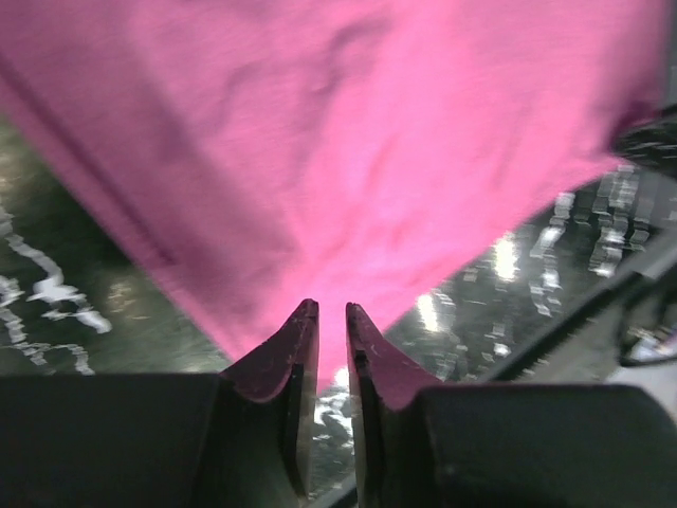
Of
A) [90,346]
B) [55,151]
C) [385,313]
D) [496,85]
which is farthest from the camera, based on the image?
[385,313]

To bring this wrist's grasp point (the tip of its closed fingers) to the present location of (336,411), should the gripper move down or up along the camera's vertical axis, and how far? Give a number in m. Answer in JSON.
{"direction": "down", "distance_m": 0.063}

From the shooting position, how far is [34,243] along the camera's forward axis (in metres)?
0.117

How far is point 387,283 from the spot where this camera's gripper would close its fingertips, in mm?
49

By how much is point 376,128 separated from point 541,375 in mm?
268

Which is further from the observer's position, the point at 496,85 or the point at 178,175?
the point at 496,85

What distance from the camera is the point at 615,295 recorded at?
333mm

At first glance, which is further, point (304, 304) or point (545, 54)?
point (545, 54)

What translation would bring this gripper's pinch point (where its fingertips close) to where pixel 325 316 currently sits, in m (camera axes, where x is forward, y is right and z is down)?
(0.034, -0.005, 0.007)

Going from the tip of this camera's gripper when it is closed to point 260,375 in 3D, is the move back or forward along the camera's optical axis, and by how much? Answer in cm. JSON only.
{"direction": "back", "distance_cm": 6.9}

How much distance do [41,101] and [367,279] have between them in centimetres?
12.9

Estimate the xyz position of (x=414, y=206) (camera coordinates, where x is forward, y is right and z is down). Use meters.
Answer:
(0.178, 0.032, -0.022)

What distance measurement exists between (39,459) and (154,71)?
10.9cm

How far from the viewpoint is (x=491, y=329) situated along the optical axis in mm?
262

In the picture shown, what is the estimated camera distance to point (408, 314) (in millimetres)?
214

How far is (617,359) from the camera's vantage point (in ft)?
1.281

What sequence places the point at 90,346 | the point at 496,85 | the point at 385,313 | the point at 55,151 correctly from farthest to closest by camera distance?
the point at 385,313, the point at 496,85, the point at 90,346, the point at 55,151

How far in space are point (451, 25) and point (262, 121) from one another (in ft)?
0.256

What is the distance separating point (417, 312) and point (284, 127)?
0.123 m

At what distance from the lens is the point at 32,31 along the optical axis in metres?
0.097

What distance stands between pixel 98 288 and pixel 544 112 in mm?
198

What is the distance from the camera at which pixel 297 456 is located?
7.5 centimetres

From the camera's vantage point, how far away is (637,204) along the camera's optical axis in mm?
283

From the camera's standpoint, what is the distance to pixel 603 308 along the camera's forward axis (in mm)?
331

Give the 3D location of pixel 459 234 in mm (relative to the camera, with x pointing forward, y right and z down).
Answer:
(201, 58, -11)

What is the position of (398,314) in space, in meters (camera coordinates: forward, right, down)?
(0.208, 0.029, 0.029)

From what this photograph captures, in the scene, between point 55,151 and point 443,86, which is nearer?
point 55,151
